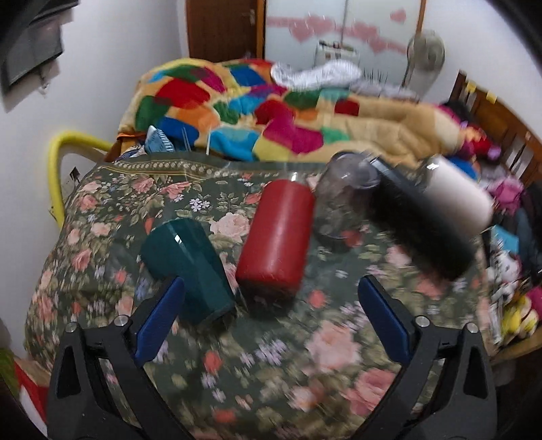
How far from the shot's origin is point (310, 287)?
0.208m

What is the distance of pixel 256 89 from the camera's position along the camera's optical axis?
67.1cm

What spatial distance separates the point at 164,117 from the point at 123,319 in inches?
22.32

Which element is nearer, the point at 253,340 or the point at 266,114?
the point at 253,340

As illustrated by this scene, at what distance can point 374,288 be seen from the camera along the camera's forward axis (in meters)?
0.093

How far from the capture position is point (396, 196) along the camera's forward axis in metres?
0.218

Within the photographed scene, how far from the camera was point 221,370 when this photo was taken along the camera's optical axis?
0.158 meters

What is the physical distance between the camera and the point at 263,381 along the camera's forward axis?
0.503 feet

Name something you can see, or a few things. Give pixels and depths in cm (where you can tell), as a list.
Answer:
- black flask (423, 223): 19.8 cm
- white cup (457, 196)
- yellow rail (55, 163)
- clear glass cup (342, 203)
- dark green cup (190, 267): 15.6 cm
- red cup (276, 237): 18.1 cm

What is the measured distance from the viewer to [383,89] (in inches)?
22.93

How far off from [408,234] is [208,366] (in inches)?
10.88

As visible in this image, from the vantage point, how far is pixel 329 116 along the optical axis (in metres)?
0.569

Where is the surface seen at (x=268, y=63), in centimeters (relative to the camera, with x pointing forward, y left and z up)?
(80.2, 1.2, 74.8)

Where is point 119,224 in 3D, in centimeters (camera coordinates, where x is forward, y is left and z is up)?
(29.6, 26.7, -1.1)

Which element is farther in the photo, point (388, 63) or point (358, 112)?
point (388, 63)

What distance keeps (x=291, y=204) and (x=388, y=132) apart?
19.84 inches

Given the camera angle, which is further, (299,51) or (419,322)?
(299,51)

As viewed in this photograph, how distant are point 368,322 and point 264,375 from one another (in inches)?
4.69
